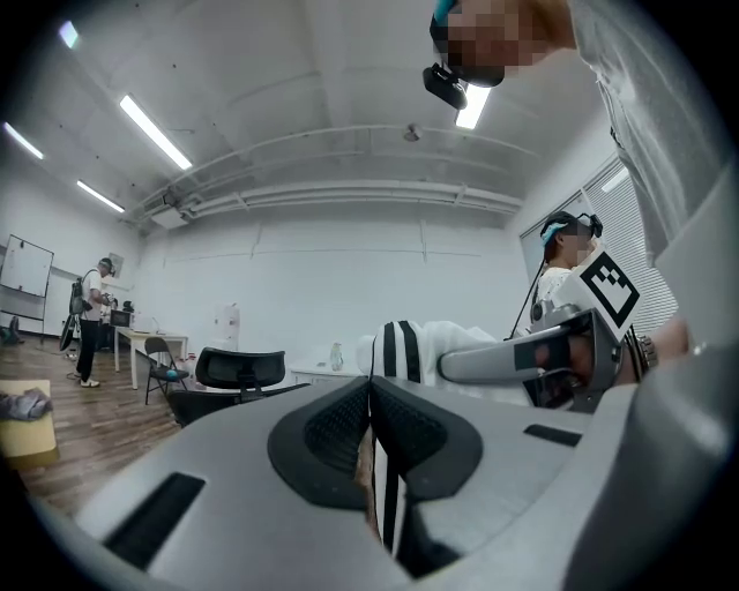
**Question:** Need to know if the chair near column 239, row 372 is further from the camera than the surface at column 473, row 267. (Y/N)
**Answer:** N.

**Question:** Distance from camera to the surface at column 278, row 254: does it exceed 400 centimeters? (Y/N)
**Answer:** N.

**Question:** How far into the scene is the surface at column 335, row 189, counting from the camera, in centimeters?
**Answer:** 194.4 centimeters.

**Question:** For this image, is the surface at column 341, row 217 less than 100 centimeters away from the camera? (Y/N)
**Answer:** N.

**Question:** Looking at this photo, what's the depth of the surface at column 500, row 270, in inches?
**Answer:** 83.9 inches.

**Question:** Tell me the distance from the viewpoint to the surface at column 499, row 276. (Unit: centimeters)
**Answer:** 211.2 centimeters.

